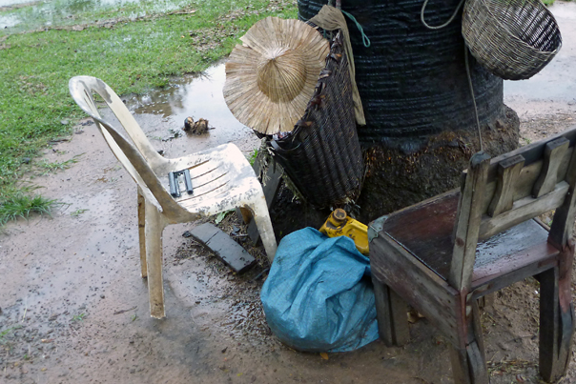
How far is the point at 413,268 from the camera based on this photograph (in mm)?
2277

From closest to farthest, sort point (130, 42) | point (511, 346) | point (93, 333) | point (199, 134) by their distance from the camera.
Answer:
point (511, 346) < point (93, 333) < point (199, 134) < point (130, 42)

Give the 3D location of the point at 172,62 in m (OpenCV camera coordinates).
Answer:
(-1.44, -1.62, 7.21)

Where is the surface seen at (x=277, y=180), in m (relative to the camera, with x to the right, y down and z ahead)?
(-0.06, -0.07, 3.62)

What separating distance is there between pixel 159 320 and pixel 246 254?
0.64 m

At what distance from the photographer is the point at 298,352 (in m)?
2.87

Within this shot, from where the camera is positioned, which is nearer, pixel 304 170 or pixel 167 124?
pixel 304 170

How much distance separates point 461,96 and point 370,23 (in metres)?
0.69

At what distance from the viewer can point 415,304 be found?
7.75 feet

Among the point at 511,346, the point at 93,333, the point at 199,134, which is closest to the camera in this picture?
the point at 511,346

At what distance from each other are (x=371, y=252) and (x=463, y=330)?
580 mm

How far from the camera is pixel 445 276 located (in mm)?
2150

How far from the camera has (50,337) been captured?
129 inches

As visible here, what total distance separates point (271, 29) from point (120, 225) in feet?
6.56

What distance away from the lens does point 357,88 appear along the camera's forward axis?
3.17 m

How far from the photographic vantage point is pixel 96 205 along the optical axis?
4.49 meters

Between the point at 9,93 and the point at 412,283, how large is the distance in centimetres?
593

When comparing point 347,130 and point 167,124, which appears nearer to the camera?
point 347,130

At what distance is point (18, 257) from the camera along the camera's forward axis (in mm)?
3979

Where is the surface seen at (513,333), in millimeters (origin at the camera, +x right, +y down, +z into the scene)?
(1124, 708, 2763)

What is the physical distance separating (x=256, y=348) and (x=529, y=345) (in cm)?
136

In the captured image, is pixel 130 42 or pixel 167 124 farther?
pixel 130 42

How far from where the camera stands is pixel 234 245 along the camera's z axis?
12.0ft
